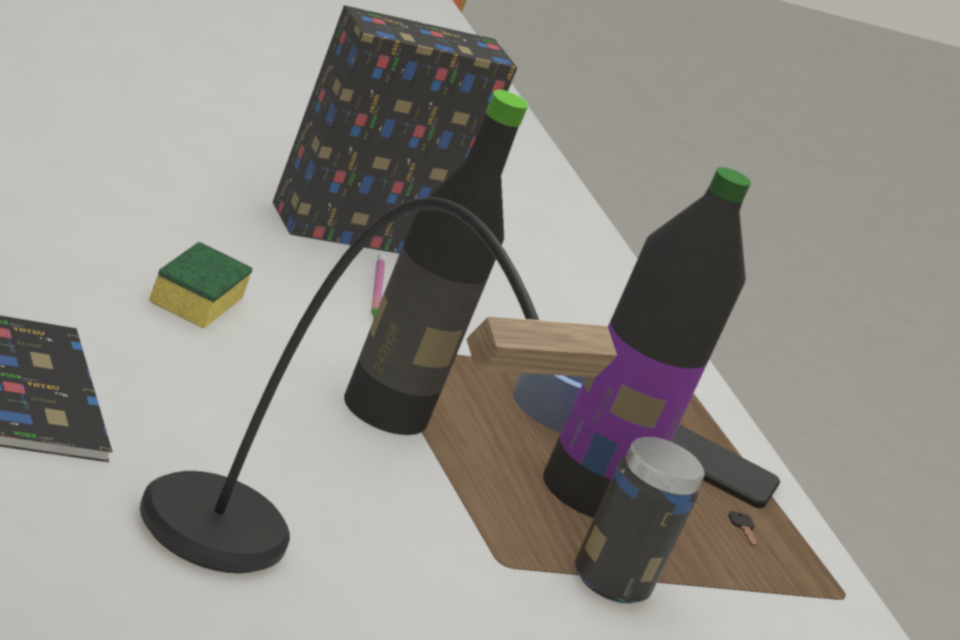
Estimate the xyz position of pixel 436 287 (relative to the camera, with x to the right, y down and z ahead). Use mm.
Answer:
(-35, -26, 1909)

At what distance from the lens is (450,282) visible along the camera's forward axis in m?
1.91

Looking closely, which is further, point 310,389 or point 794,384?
point 794,384

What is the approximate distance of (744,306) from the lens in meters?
4.98

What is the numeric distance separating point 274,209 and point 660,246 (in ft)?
1.73

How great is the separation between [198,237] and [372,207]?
0.603ft

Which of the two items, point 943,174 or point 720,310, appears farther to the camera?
point 943,174

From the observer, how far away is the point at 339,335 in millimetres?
2096

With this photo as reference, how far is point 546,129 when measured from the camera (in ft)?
18.03

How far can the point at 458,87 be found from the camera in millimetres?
2218

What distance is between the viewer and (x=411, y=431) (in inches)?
77.80

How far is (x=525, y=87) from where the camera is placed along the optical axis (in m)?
5.70

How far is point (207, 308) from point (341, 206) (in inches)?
11.01

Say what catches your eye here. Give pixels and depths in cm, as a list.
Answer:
- pen (378,283): 220.0 cm
- jar (639,520): 182.1 cm

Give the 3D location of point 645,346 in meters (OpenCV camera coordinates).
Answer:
(0.134, 0.021, 1.902)

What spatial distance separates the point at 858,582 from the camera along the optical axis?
2042 millimetres

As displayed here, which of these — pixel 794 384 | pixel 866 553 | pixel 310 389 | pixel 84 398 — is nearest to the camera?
pixel 84 398

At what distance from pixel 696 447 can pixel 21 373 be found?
643 mm
